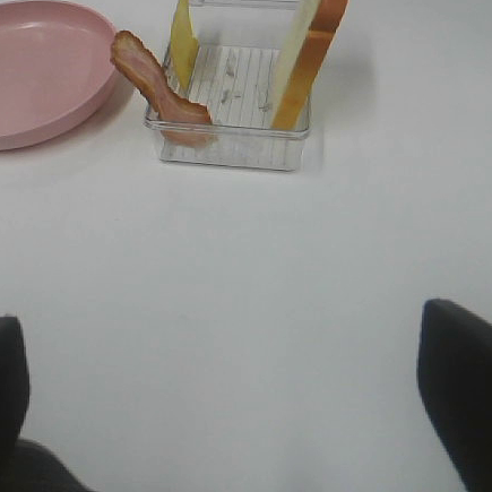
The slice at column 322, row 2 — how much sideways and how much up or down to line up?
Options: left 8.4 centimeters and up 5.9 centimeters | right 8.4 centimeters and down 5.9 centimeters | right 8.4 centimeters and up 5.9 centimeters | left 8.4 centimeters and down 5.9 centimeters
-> right 8.4 centimeters and up 5.9 centimeters
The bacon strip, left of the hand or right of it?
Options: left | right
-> left
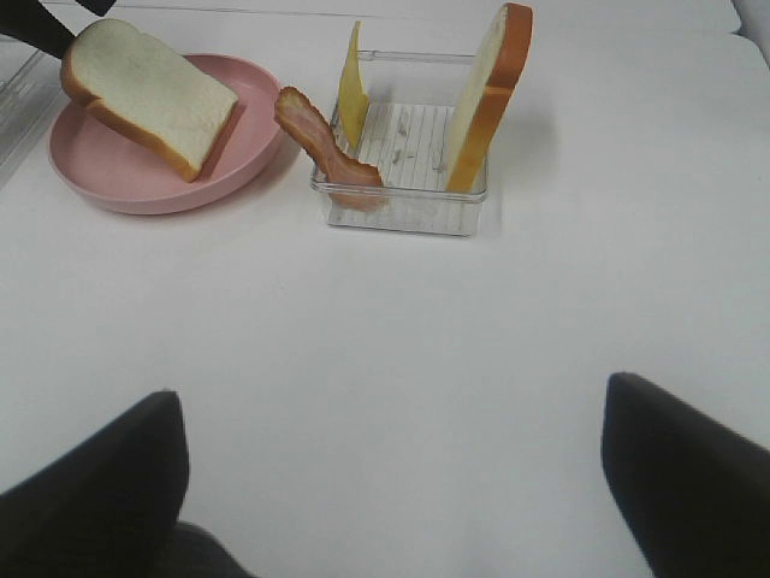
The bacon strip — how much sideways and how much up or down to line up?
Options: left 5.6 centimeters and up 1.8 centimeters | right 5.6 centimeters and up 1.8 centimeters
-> left 5.6 centimeters and up 1.8 centimeters
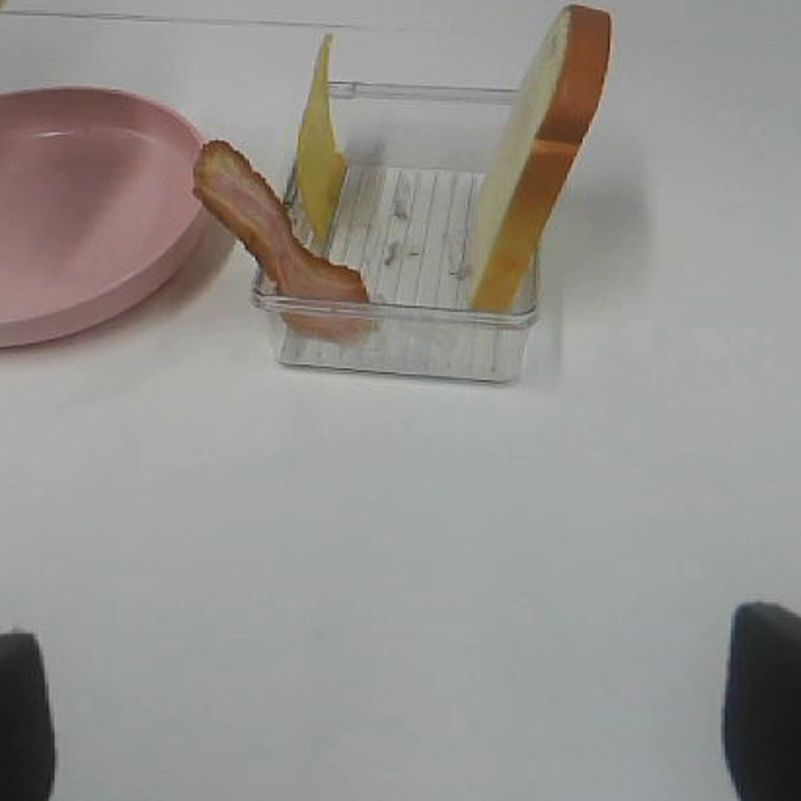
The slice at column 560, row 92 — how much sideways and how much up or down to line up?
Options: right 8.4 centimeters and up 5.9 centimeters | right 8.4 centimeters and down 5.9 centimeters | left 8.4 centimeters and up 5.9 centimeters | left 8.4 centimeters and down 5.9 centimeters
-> right 8.4 centimeters and up 5.9 centimeters
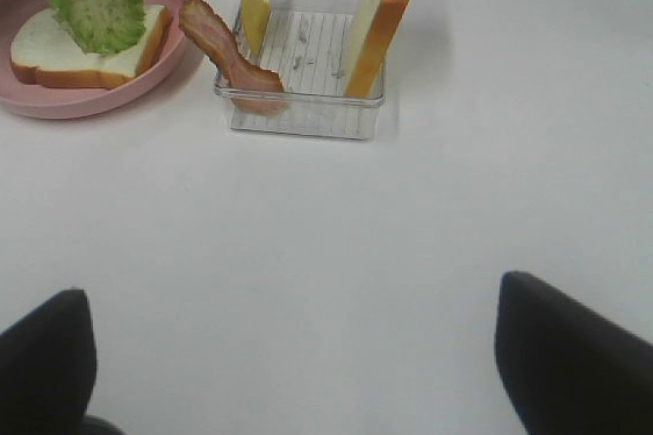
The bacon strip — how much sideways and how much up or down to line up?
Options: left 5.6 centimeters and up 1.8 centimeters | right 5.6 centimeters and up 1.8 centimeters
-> left 5.6 centimeters and up 1.8 centimeters
